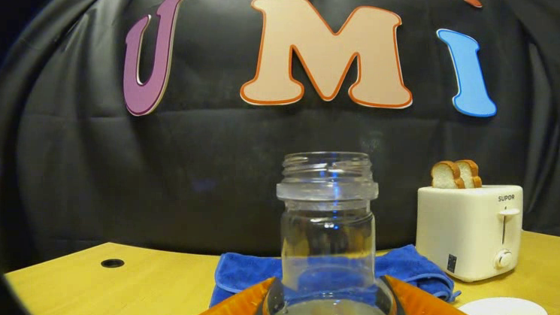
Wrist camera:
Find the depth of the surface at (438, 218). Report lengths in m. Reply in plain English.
Looking through the camera, the surface at (438, 218) is about 0.331 meters away.

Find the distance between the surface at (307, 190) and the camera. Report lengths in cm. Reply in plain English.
Relative to the camera, the surface at (307, 190) sits at a depth of 8.5 centimeters.

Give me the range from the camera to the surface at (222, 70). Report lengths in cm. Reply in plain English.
The surface at (222, 70) lies at roughly 47.0 centimeters from the camera.

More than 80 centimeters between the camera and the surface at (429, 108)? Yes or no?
no

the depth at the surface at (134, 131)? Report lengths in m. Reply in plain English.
Along the camera's viewing axis, the surface at (134, 131) is 0.494 meters out.

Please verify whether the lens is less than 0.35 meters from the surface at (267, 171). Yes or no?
no

